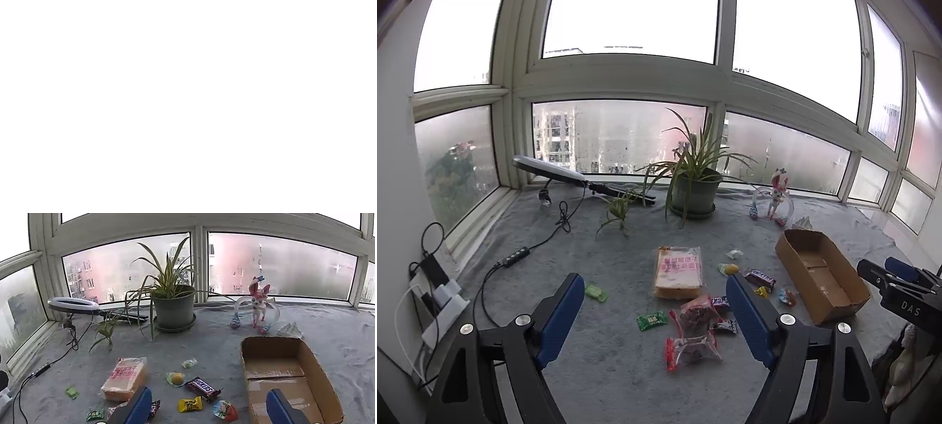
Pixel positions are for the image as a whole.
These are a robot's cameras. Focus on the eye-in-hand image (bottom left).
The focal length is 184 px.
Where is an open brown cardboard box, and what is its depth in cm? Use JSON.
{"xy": [322, 376], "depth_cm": 33.3}
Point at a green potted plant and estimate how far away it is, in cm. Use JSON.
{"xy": [174, 309], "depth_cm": 55.2}
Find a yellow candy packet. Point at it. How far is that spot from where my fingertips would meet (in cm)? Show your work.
Where the fingertips would meet: at (208, 392), depth ≈ 12.9 cm
Yellow candy packet: at (189, 405), depth ≈ 34.7 cm
Ahead = object depth - fingertip depth = 34.7 - 12.9 = 21.8 cm
Right of the fingertips ≈ -3.7 cm
Down from the fingertips ≈ 8.8 cm
Straight-line distance = √(ahead² + right² + down²) = √(21.8² + (-3.7)² + 8.8²) = 23.8 cm
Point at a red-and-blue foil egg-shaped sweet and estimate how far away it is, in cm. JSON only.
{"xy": [226, 410], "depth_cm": 32.6}
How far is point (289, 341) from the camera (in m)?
0.443
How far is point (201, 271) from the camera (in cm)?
69.0
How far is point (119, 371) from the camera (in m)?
0.386
